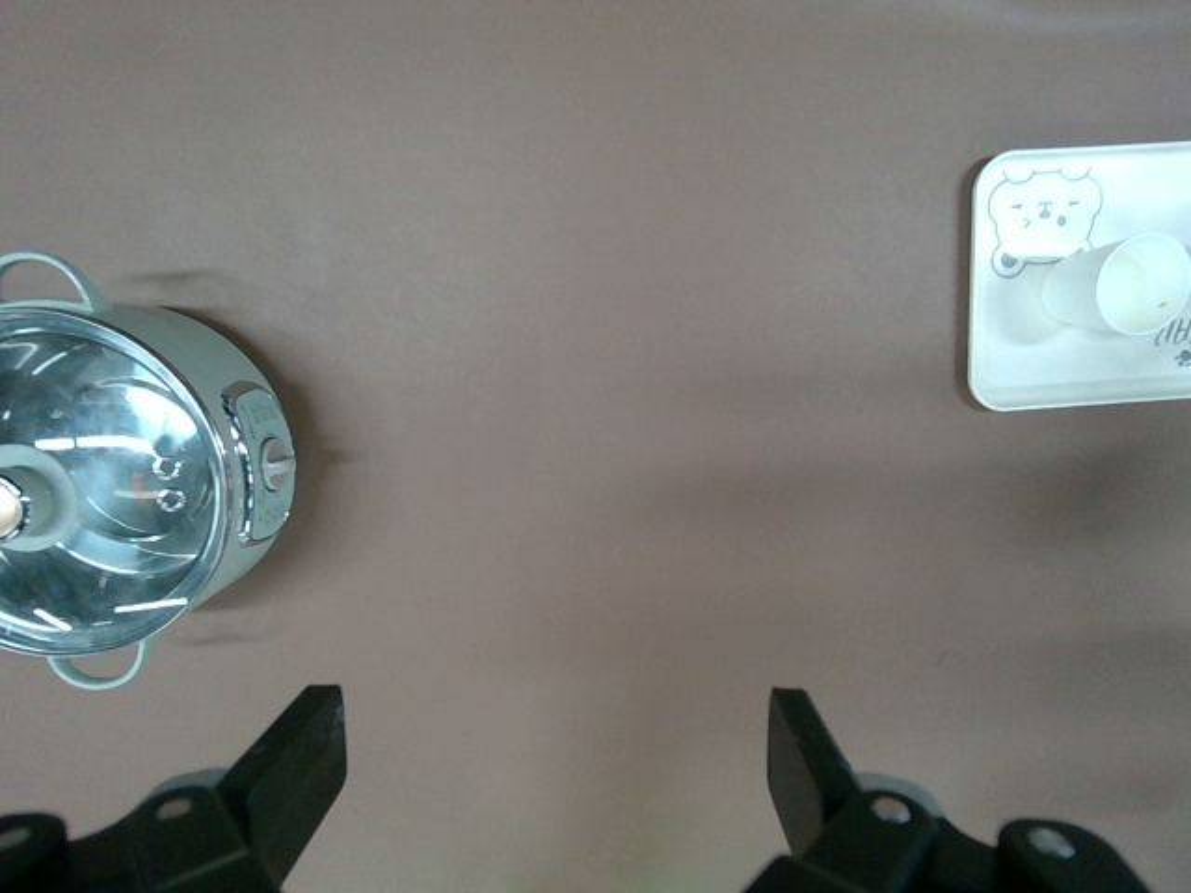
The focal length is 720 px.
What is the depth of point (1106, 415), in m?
0.661
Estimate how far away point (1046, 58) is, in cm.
60.3
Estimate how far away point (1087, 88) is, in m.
0.609
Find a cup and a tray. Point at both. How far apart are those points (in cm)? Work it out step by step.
Cup: at (1136, 281), depth ≈ 57.5 cm
Tray: at (1043, 371), depth ≈ 64.7 cm
Difference across the image ≈ 7.1 cm
Depth difference = 64.7 - 57.5 = 7.2 cm
Total distance = √(difference across the image² + depth difference²) = √(7.1² + 7.2²) = 10.1 cm
